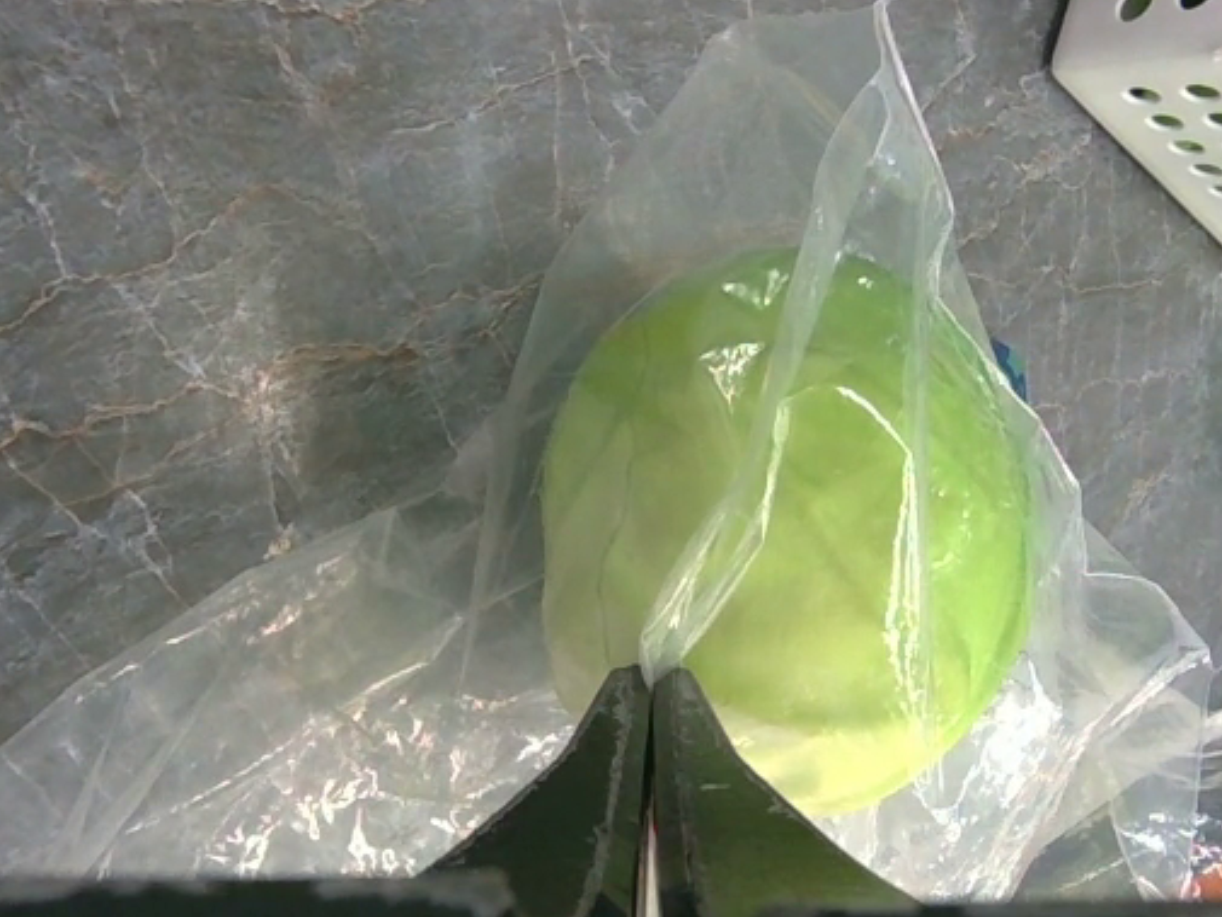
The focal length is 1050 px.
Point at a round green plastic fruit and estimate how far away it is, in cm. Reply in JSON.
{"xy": [850, 656], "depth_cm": 14.6}
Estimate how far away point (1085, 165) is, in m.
0.30
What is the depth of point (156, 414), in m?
0.16
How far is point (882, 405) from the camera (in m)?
0.15
